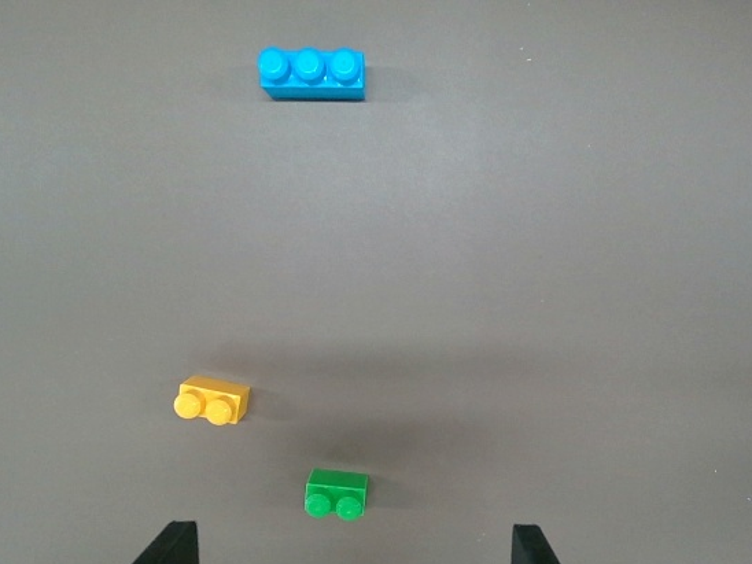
Is rightward gripper motion going to take it toward the blue three-stud brick seen at (x=309, y=74)?
No

For reaching the green two-stud brick seen at (x=336, y=493), does the yellow block seen at (x=214, y=398) go up or down in the picture?
down

Toward the blue three-stud brick seen at (x=309, y=74) in the image: is the green two-stud brick seen at (x=336, y=493) moved up or down?
up

In the frame, are the gripper jaws left or right of the green two-stud brick seen at (x=336, y=493)?
right

to line up with the yellow block seen at (x=214, y=398), should the gripper go left or right?
left

